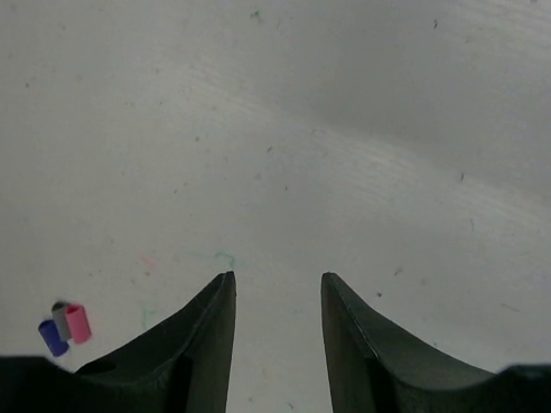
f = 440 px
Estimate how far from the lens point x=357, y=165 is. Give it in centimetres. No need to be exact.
Approx. 24 centimeters.

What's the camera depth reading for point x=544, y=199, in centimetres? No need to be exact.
Approx. 21 centimeters.

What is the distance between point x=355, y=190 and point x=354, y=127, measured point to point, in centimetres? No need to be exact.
Approx. 4 centimeters.

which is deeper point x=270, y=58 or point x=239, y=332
Point x=239, y=332.

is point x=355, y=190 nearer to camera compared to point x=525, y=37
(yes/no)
No.

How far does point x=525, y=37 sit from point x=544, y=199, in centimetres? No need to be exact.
Approx. 8 centimeters.

